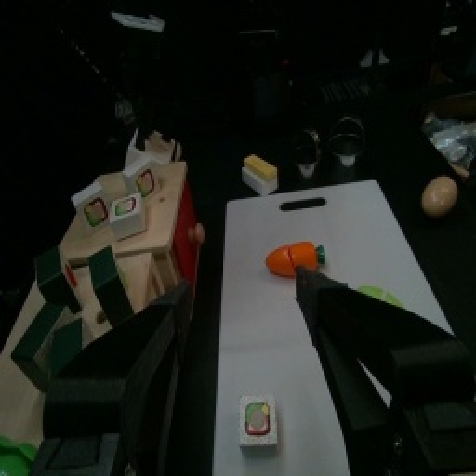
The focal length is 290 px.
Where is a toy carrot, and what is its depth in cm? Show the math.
Position in the image: (281, 261)
Opposite edges: (267, 268), (322, 250)
Size in the image = √((322 - 267)² + (268 - 250)²) = 58 px
Real size ≈ 6.6 cm
Distance from the camera = focal length · real size / size in the image = 290 · 6.6 / 58 = 33.0 cm
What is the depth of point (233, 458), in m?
0.243
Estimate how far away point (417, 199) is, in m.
0.413
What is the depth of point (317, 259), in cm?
33.9
